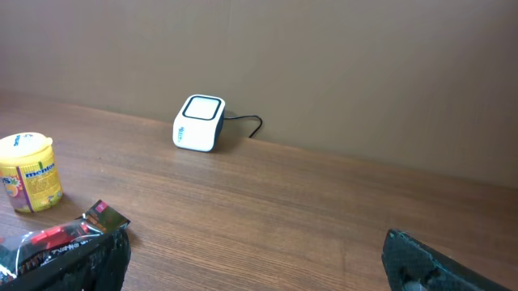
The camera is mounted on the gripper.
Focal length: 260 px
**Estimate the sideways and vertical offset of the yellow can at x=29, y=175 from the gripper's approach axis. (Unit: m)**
You'd move 0.280 metres to the left and 0.095 metres down.

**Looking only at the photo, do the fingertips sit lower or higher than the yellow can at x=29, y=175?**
In the photo, the fingertips appear lower than the yellow can at x=29, y=175.

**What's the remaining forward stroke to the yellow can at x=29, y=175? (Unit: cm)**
20.1 centimetres more.

